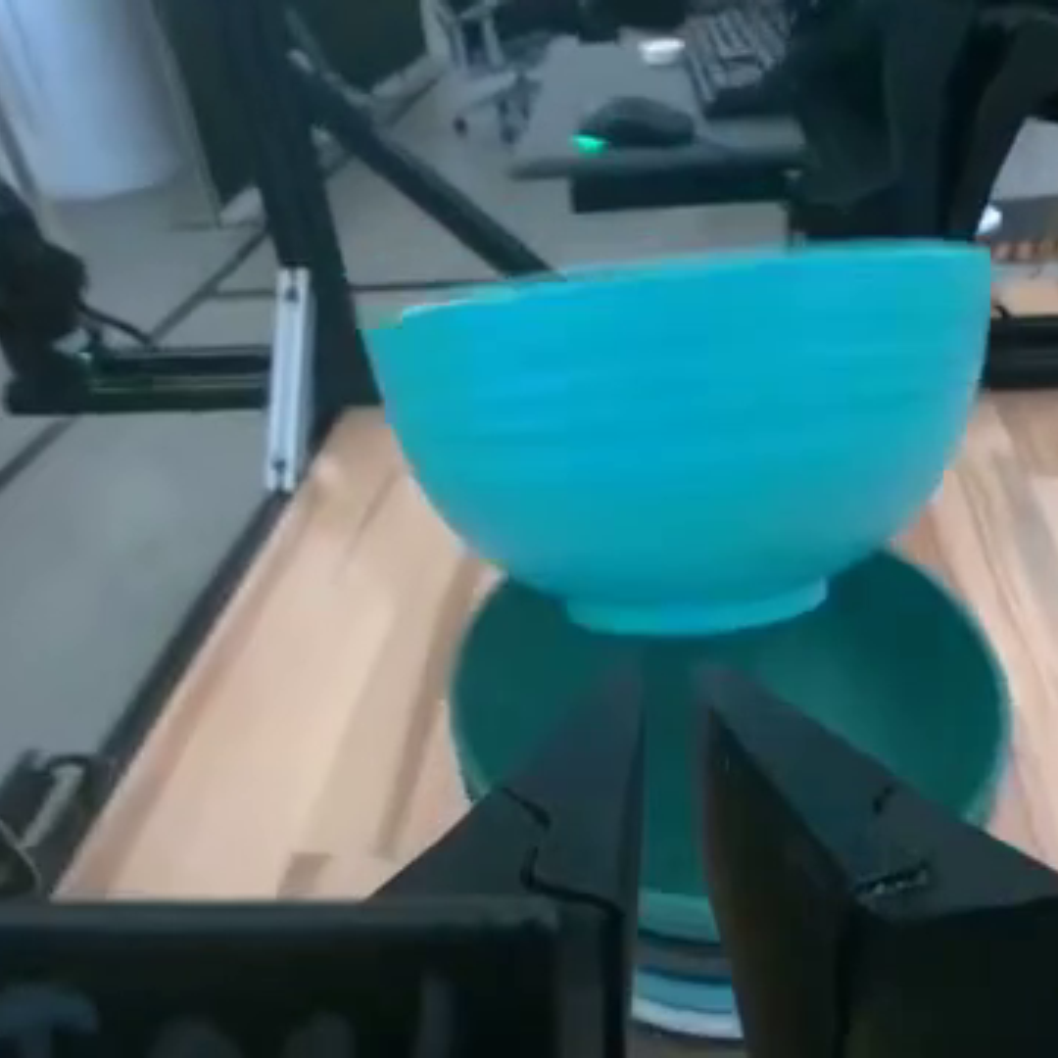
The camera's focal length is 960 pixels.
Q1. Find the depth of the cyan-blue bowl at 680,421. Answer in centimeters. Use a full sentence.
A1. Relative to the camera, the cyan-blue bowl at 680,421 sits at a depth of 16.5 centimeters.

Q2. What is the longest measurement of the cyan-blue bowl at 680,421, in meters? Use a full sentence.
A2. Taking its longest dimension, the cyan-blue bowl at 680,421 measures about 0.109 meters.

